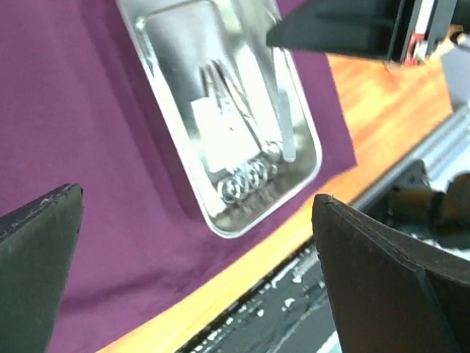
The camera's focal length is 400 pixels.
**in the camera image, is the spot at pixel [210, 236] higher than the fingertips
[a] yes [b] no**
[b]

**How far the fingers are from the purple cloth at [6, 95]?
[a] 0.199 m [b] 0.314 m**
[a]

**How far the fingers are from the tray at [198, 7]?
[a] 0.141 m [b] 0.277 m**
[b]

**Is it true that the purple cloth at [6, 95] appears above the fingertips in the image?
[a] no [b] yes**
[b]

